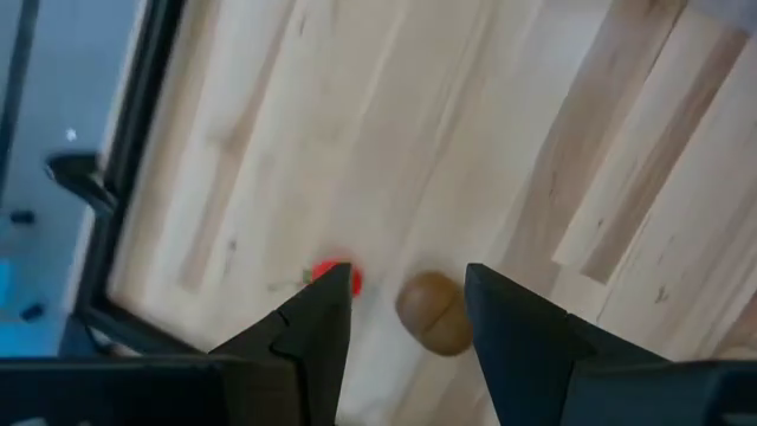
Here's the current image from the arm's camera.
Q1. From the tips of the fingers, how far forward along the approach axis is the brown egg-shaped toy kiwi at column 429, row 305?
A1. 0.141 meters

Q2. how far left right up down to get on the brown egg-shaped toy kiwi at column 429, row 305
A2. Right 0.024 meters, down 0.099 meters

